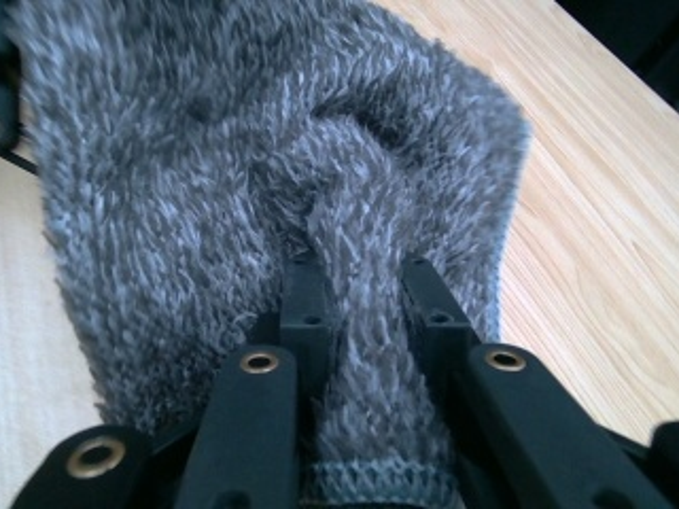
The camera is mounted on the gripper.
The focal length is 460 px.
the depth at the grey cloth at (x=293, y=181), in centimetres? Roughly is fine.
About 11 centimetres from the camera.
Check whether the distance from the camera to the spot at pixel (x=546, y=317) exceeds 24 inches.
no
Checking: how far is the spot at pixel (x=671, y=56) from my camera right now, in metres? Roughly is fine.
About 1.31 metres from the camera.
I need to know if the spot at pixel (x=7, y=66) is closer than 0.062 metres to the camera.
no
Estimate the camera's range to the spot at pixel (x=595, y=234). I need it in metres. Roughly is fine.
I'd estimate 0.31 metres.
